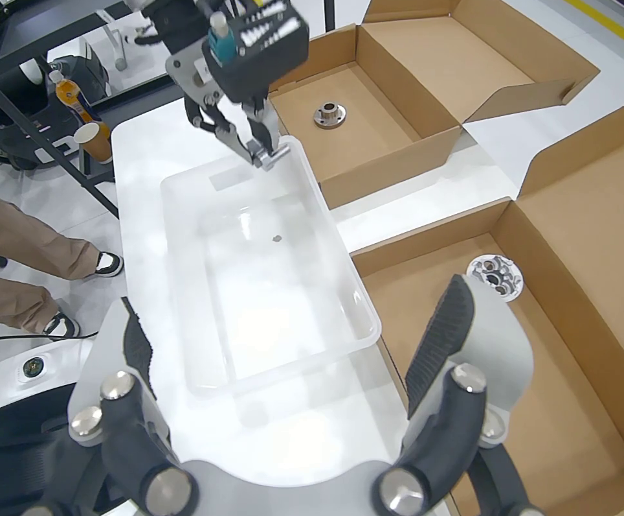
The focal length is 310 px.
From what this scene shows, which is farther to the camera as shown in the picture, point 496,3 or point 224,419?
point 496,3

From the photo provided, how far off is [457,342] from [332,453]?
0.316 metres

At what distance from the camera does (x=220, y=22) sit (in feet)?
0.636

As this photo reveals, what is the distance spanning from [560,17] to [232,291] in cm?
210.8

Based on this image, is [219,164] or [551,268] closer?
[551,268]

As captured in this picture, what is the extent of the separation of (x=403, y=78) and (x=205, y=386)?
542 mm

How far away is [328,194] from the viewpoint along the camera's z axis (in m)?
0.448

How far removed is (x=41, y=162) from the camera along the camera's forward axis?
145.2cm

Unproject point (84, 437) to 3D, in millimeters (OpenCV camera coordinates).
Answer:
(-54, 43, 69)

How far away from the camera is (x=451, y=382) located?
0.076 meters

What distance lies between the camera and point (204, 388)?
12.99 inches

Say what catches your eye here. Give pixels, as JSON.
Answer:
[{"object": "clear plastic tray", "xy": [340, 261]}]

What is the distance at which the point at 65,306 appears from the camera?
118.9 cm

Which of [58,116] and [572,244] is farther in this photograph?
[58,116]

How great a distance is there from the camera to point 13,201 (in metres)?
1.443

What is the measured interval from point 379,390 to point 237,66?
34.4 cm

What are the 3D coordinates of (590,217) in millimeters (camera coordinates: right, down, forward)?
(295, -42, 325)

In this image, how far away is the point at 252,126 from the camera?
34.4cm
